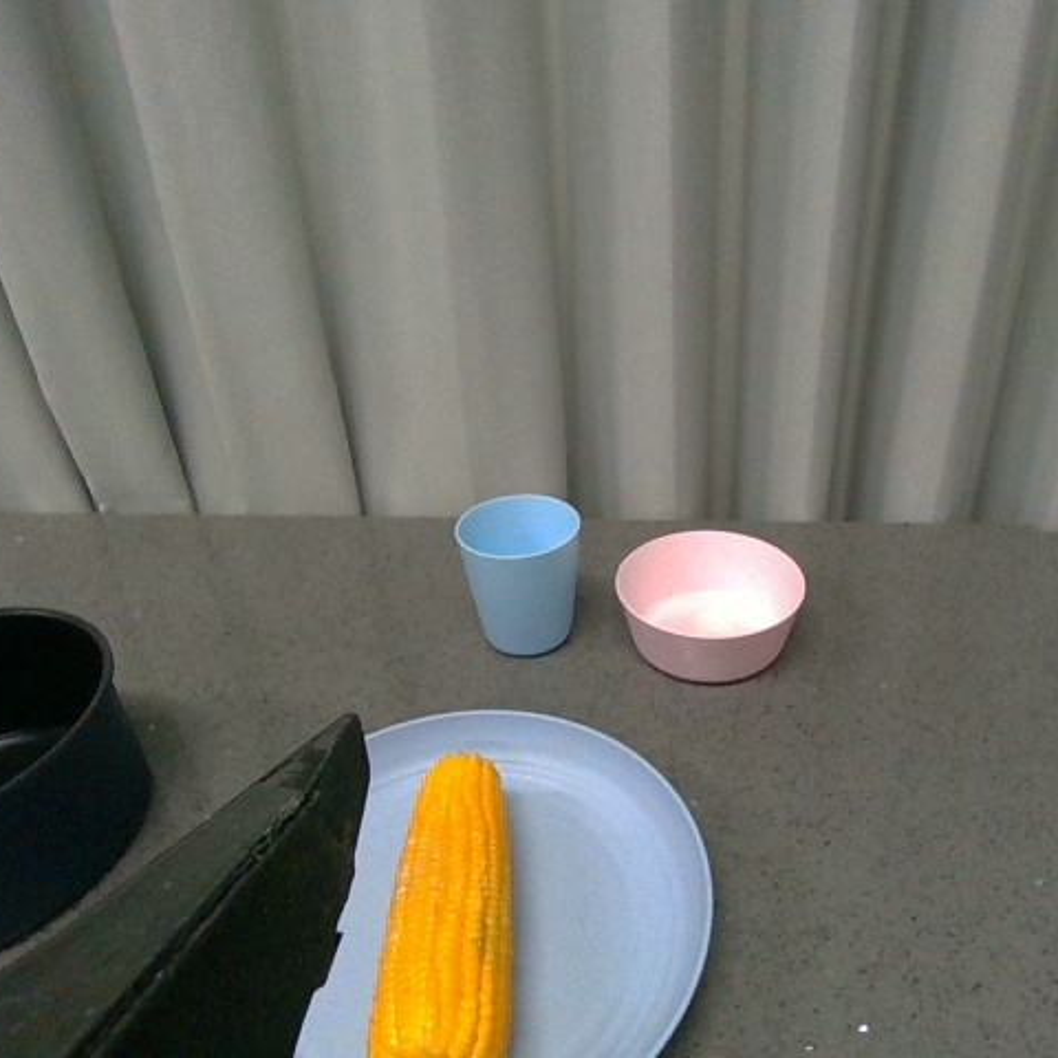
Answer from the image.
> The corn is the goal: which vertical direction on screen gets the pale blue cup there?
down
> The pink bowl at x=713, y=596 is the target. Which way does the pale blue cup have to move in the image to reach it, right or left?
right
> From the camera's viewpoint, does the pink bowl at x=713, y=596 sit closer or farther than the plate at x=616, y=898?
farther
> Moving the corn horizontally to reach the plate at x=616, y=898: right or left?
right
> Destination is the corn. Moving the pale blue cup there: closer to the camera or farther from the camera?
closer
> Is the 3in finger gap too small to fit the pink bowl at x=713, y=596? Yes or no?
yes
